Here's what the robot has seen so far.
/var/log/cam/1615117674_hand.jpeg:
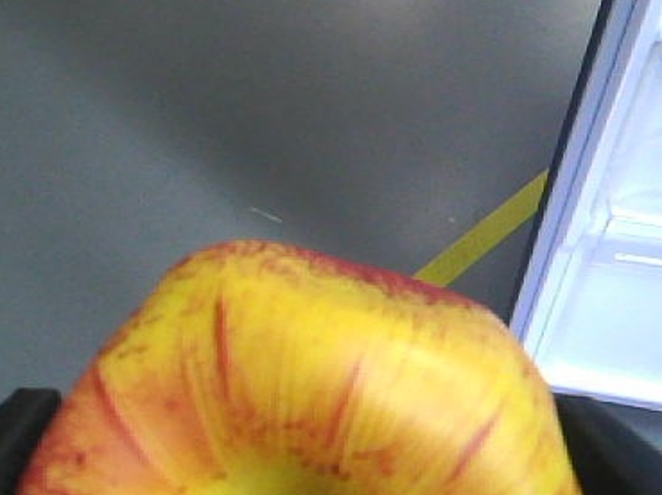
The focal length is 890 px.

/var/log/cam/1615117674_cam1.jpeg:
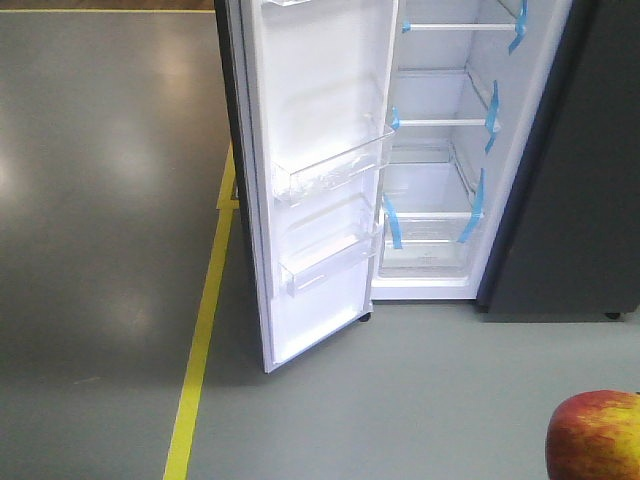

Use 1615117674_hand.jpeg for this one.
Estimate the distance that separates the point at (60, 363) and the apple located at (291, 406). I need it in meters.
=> 1.35
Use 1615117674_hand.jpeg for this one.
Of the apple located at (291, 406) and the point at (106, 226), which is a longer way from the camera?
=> point at (106, 226)
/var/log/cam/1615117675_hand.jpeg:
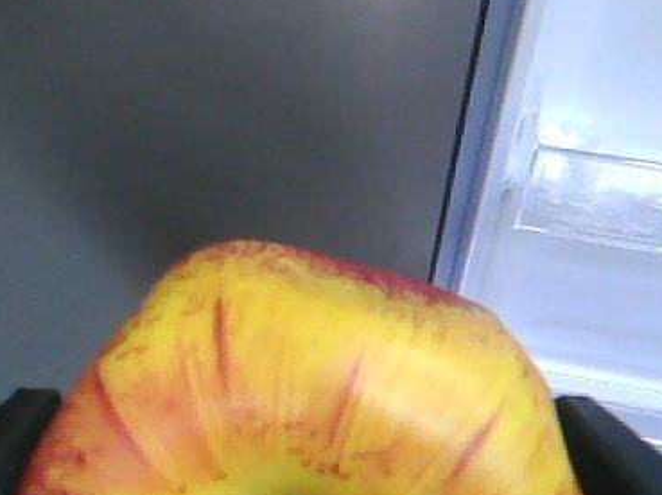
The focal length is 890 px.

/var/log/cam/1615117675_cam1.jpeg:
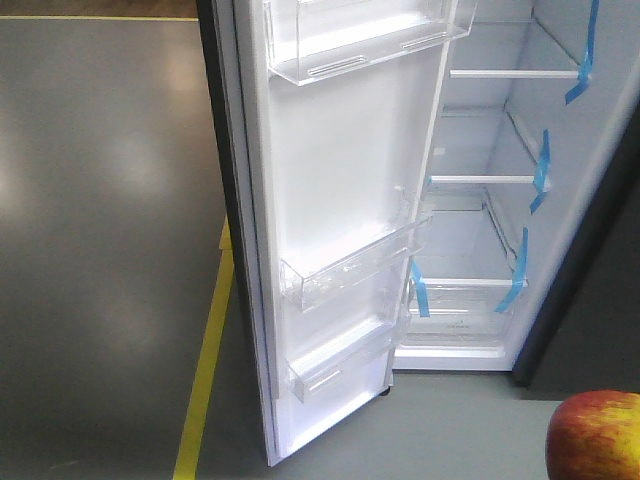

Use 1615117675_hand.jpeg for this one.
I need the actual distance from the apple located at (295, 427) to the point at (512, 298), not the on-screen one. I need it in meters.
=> 0.75
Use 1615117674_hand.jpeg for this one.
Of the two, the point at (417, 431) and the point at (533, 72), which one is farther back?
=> point at (533, 72)
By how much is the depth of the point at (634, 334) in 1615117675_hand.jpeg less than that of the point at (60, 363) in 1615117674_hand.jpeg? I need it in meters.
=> 0.54
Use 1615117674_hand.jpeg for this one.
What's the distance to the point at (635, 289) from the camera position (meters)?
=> 1.11
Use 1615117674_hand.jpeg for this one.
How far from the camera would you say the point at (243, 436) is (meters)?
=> 0.10
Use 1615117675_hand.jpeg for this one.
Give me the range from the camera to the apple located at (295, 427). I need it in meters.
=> 0.09
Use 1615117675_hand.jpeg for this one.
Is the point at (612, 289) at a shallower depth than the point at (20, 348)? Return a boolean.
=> True
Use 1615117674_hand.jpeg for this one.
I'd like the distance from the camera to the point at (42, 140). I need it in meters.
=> 1.72
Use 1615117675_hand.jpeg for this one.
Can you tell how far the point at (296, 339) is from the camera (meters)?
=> 0.10
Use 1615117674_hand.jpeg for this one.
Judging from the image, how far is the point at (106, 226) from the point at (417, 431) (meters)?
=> 1.53
